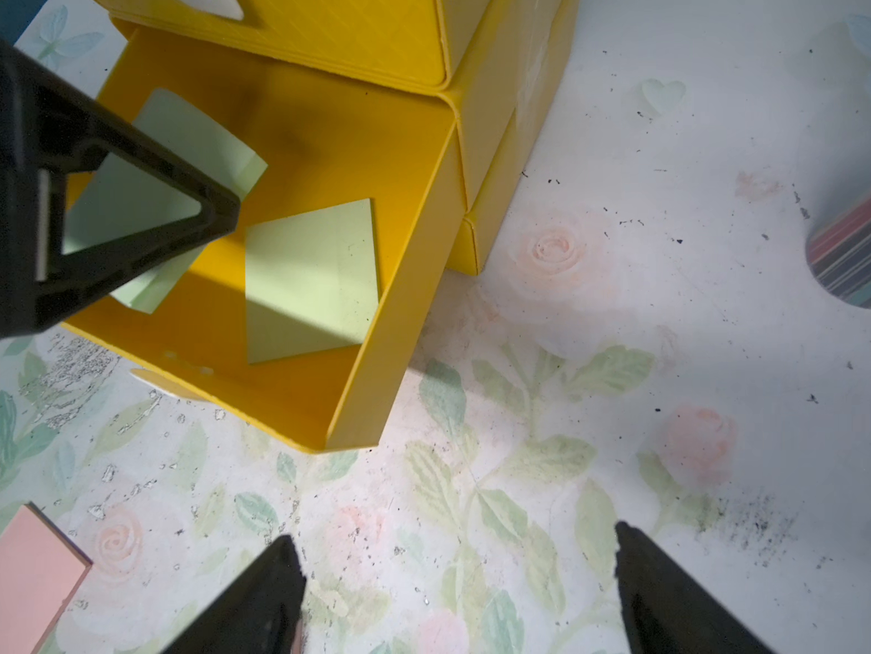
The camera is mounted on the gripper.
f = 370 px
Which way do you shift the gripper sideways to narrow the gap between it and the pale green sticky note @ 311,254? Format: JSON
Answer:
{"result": "left"}
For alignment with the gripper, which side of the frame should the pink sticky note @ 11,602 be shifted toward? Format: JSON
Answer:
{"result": "right"}
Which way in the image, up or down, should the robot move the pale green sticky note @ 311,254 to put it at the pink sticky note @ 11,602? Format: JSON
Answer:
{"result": "down"}
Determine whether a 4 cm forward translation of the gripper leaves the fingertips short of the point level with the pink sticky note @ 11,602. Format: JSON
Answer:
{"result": true}
